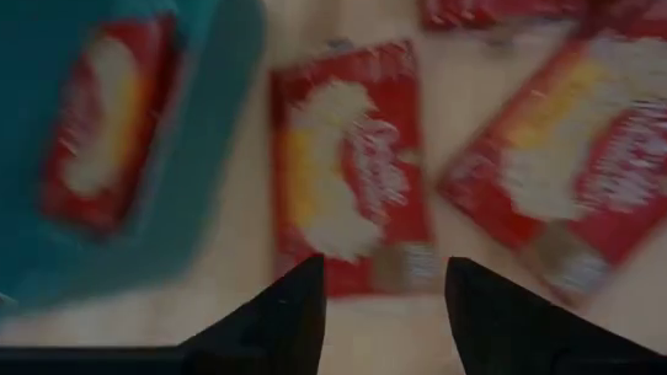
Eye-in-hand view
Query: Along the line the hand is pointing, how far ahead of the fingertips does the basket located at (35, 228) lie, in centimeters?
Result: 17.9
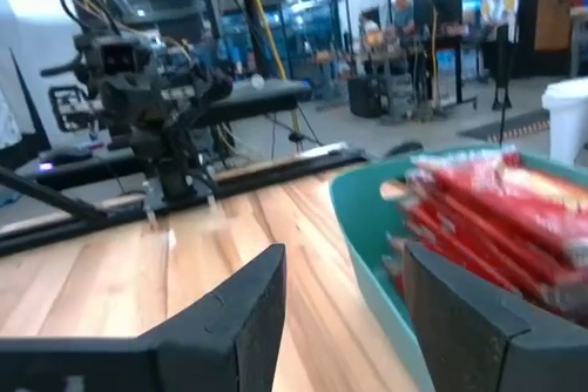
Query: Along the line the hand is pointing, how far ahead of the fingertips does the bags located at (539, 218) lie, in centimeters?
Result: 10.6
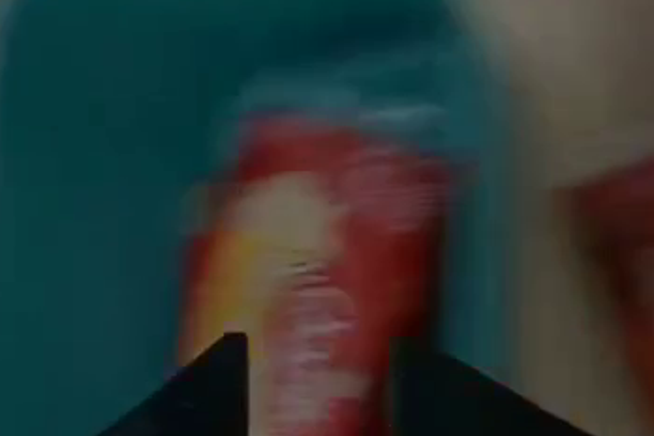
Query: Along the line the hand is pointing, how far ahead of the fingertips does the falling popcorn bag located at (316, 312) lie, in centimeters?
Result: 8.4
